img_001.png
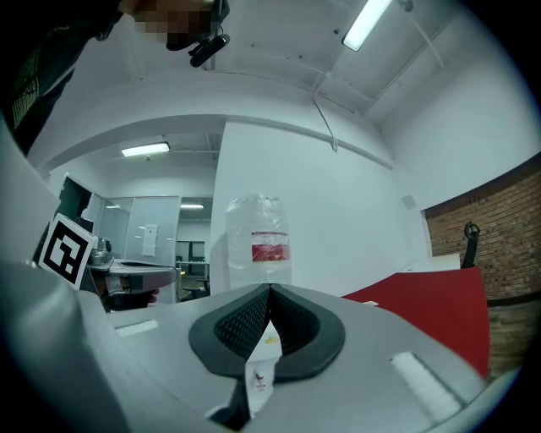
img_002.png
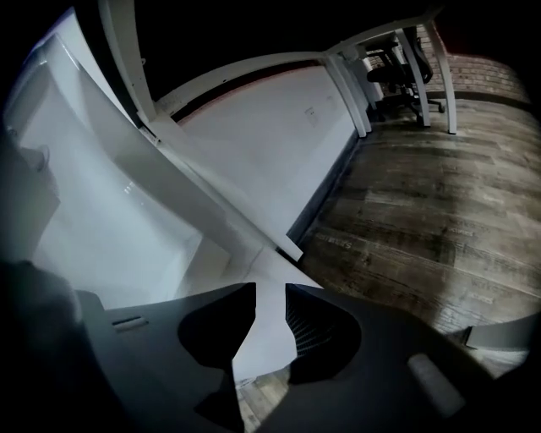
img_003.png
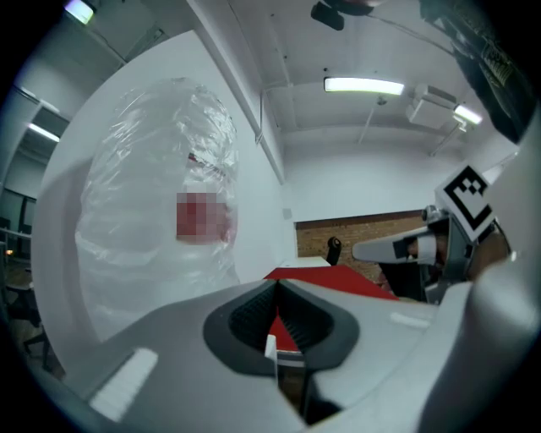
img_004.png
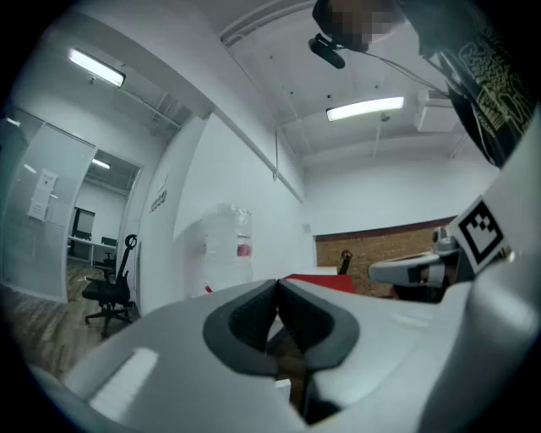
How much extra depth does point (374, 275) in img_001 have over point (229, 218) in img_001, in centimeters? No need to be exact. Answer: 34cm.
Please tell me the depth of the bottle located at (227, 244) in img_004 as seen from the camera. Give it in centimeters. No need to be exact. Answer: 52cm.
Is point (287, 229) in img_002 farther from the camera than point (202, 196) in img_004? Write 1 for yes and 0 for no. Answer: 0
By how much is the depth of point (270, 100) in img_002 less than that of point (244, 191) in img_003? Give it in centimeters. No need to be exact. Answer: 41cm.
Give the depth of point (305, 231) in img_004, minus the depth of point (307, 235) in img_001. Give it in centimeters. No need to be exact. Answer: 164cm.
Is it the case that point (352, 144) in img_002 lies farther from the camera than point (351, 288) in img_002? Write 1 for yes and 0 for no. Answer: 1
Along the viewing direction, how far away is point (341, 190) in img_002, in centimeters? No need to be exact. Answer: 64cm.
